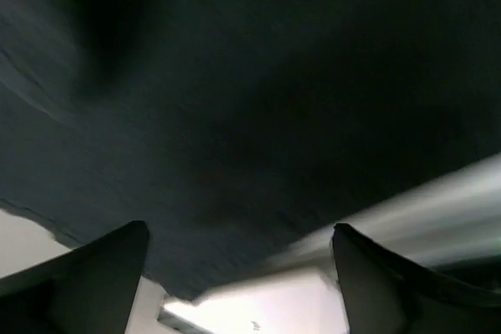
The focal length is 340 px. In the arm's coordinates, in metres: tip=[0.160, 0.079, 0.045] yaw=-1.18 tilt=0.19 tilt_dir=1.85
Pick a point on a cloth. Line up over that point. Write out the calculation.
Cloth: at (236, 114)
Spot straight below the gripper: (257, 173)
Offset right in the picture ≈ -0.009 m
Offset up in the picture ≈ 0.035 m
Picture right, in the arm's axes = (cos(yaw), sin(yaw)) = (cos(-1.18), sin(-1.18)) = (0.381, -0.925)
Picture up, in the arm's axes = (-sin(yaw), cos(yaw)) = (0.925, 0.381)
Move = offset right × picture right + offset up × picture up = -0.009 × (0.381, -0.925) + 0.035 × (0.925, 0.381) = (0.029, 0.022) m
New position = tip + move = (0.160, 0.079) + (0.029, 0.022) = (0.189, 0.101) m
Length of the move = √(0.029² + 0.022²) = 0.036 m
Lined up before the move (within 0.02 m)? 0.036 ≥ 0.02, so no
